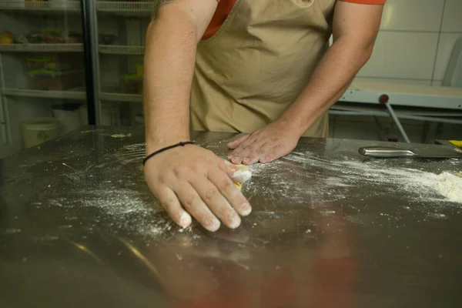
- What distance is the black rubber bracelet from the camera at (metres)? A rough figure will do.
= 0.8
